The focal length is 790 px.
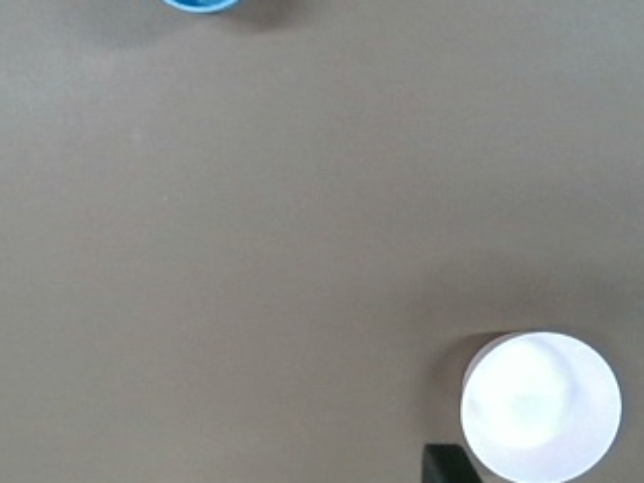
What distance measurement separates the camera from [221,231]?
62.8cm

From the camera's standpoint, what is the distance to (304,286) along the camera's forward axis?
639mm

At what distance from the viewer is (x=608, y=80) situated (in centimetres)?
62.6

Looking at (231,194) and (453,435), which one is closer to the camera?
(231,194)

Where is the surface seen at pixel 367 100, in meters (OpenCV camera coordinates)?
(0.035, -0.110, 0.618)

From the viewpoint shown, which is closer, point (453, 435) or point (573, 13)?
point (573, 13)

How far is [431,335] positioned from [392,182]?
0.127 metres

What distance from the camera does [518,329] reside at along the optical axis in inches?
25.78

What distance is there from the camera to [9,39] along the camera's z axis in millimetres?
593

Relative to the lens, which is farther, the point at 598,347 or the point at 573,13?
the point at 598,347

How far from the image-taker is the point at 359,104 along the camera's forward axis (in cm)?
61.9

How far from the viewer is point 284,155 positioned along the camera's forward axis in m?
0.621

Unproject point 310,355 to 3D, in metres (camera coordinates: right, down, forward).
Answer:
(-0.011, 0.091, 0.648)

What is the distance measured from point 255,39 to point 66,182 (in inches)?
7.42

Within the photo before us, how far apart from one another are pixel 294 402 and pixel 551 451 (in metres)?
0.205

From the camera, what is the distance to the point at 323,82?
614mm

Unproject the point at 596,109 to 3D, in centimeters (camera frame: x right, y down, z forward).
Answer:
(21.0, -10.3, 62.9)

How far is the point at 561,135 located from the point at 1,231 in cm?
45.1

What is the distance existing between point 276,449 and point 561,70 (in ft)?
1.237

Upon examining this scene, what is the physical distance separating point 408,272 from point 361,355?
78 mm

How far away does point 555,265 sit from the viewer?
2.125 feet
